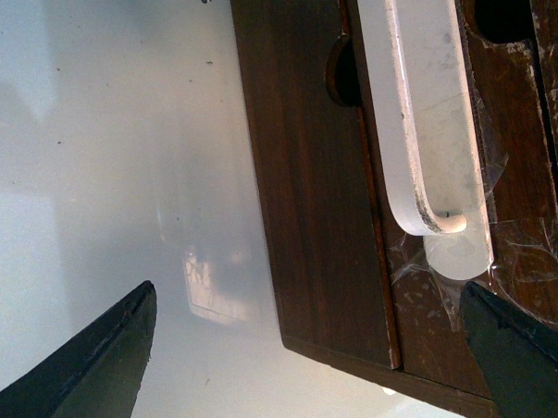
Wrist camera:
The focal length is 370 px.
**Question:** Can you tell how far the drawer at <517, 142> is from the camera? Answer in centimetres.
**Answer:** 13.6 centimetres

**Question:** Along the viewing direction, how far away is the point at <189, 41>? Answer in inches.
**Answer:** 10.8 inches

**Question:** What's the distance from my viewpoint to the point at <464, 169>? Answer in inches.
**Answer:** 5.9 inches

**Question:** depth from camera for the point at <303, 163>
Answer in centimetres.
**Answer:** 23.3 centimetres

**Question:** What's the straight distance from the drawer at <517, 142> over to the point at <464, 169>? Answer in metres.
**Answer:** 0.021 metres

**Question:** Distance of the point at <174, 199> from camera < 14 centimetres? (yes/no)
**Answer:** no

